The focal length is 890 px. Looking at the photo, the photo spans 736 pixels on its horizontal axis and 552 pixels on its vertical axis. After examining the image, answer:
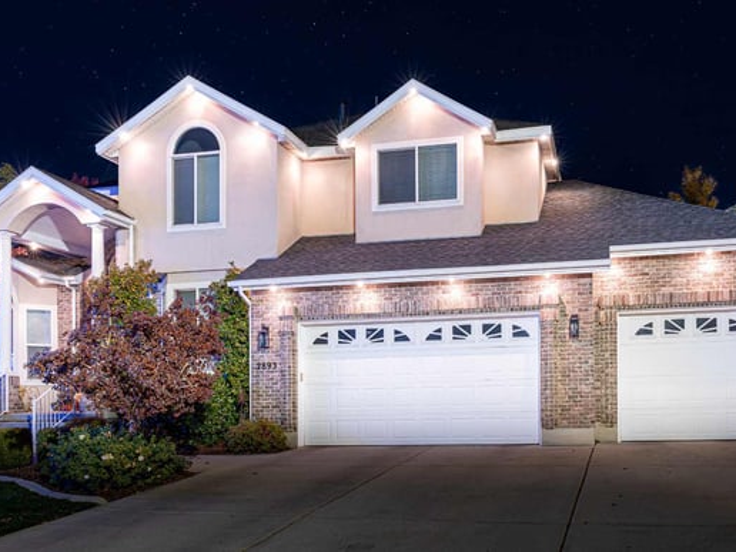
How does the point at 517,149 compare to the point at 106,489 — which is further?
the point at 517,149

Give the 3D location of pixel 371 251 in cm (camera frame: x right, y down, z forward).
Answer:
(7, -47, 1722)

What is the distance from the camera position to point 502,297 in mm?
15349

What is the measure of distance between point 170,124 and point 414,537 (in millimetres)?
12348

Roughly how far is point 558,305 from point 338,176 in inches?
246

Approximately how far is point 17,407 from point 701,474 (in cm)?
1300

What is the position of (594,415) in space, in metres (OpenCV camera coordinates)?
(3.74, 2.31, 14.77)

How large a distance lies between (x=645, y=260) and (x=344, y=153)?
6.73 metres

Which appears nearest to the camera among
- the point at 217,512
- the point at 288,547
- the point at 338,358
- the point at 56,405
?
the point at 288,547

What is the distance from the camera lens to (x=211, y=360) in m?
15.6

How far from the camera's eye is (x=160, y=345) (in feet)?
44.1

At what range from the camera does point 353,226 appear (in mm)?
18982

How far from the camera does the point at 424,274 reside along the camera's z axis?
50.8ft

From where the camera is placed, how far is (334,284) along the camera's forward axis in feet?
52.9

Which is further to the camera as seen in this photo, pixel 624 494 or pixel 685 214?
pixel 685 214

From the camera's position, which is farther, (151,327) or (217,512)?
(151,327)

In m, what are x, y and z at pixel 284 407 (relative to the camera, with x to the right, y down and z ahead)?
(-1.52, 2.39, 16.17)

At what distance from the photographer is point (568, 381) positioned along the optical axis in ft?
48.8

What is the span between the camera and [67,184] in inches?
700

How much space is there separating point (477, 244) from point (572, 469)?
18.2 feet

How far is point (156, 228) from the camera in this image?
60.8 feet

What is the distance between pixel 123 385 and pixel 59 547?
14.4 ft

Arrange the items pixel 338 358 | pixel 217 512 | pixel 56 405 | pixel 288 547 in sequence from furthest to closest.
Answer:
pixel 338 358 > pixel 56 405 > pixel 217 512 > pixel 288 547
